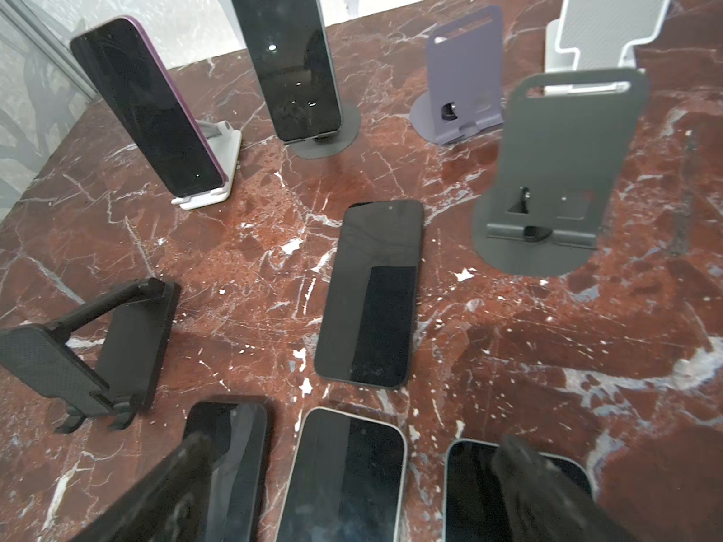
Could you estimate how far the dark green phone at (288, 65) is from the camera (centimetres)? 27.0 cm
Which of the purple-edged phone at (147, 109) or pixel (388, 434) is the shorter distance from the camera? Pixel (388, 434)
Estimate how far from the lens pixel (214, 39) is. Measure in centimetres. 54.5 cm
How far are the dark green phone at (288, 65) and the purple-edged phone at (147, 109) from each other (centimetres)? 14.0 cm
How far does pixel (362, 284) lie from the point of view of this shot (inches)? 9.7 in
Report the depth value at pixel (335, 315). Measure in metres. 0.240 m
